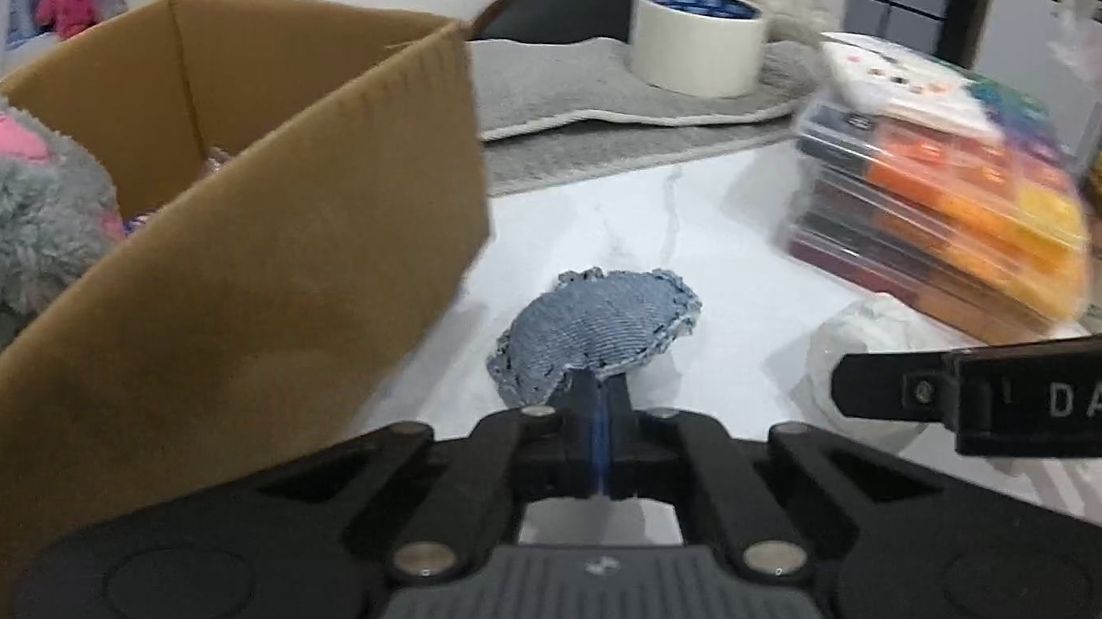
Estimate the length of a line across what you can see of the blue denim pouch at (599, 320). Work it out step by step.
True span ~ 6.3 cm
Edges: (487, 364), (686, 286)
Span in pixels = sqrt((686 - 487)**2 + (364 - 286)**2) = 214 px
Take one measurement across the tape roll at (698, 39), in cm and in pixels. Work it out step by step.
True span ~ 8.4 cm
Edges: (629, 31), (764, 54)
Span in pixels = sqrt((764 - 629)**2 + (54 - 31)**2) = 137 px
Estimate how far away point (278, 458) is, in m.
0.111
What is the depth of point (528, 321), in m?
0.164
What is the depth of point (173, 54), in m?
0.195
